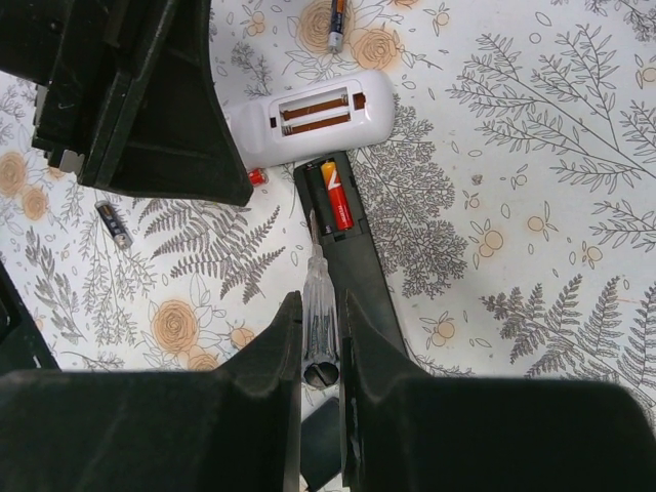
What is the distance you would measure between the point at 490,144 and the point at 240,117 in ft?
0.513

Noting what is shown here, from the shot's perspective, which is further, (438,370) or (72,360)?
(72,360)

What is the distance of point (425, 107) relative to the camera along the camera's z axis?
247 millimetres

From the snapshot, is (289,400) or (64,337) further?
(64,337)

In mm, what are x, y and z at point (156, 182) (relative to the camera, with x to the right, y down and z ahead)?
(-79, -31, 183)

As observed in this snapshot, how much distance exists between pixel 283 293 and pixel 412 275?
87 millimetres

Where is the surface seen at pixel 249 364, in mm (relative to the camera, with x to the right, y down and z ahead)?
(-16, 23, 82)

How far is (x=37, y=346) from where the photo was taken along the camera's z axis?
0.344 meters

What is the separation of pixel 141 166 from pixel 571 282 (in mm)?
228

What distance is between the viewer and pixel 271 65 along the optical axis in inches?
10.98

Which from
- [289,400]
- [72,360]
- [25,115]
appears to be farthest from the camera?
[25,115]

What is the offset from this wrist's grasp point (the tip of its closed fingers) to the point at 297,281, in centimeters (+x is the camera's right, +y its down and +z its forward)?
(-1.9, 0.1, 12.0)

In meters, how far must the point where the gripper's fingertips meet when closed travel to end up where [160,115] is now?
0.104

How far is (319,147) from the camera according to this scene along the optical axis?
9.96 inches

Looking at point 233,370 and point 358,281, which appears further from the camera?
point 358,281

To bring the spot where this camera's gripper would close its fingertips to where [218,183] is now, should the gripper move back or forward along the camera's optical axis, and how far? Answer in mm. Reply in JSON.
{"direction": "forward", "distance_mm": 55}

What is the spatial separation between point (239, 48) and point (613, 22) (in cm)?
23.1

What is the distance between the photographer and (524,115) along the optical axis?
23.0 centimetres

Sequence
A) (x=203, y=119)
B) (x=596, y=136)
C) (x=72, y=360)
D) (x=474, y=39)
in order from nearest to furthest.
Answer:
(x=203, y=119)
(x=596, y=136)
(x=474, y=39)
(x=72, y=360)

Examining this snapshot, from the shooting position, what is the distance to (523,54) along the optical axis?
0.759 feet

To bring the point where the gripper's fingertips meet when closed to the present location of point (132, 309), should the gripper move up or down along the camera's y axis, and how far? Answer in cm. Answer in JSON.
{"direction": "down", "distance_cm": 2.6}

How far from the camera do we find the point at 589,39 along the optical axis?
0.221 meters

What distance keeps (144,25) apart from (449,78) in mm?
174

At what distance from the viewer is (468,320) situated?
0.777 ft

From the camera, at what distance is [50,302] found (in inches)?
13.17

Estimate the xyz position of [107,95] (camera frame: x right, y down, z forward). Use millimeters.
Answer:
(-79, -56, 143)

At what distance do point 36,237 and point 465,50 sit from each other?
365mm
